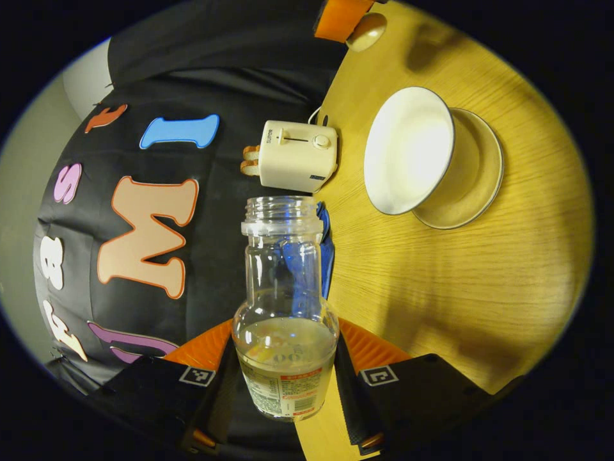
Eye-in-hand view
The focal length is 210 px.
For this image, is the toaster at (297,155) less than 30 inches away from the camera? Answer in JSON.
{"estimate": true}

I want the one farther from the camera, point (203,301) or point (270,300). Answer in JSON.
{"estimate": "point (203,301)"}

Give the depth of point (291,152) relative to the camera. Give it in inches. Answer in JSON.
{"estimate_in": 14.0}

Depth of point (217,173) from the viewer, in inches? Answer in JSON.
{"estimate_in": 20.0}

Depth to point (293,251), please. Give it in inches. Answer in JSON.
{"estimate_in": 3.7}

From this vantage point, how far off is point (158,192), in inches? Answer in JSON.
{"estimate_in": 17.6}

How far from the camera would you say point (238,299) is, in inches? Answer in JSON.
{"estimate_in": 19.2}

